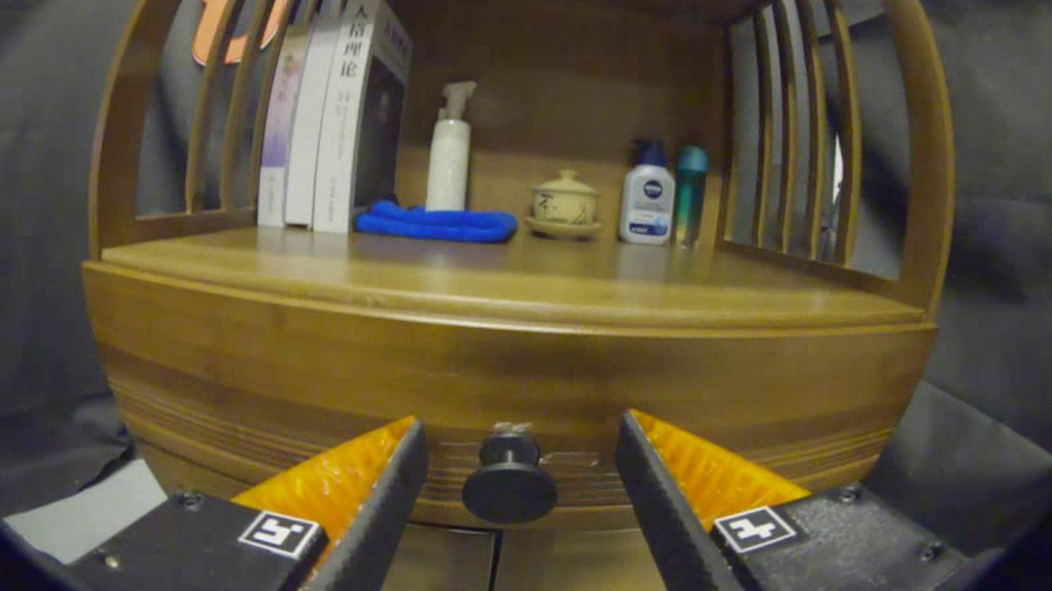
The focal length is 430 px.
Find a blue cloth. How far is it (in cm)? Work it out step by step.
Pixel: (449, 224)
Opposite edges: (361, 215), (515, 231)
Size in the image = √((515 − 361)² + (231 − 215)²) = 155 px
Real size ≈ 14.2 cm
Depth = focal length × real size / size in the image = 430 × 14.2 / 155 = 39.4 cm
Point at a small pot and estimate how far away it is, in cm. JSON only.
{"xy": [567, 202], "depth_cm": 44.0}
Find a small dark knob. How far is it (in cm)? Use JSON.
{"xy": [507, 486], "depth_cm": 12.8}
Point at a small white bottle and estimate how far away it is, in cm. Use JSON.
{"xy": [649, 184], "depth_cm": 47.9}
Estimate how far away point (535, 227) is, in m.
0.46
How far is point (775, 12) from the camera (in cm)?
33.9
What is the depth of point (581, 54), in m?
0.49
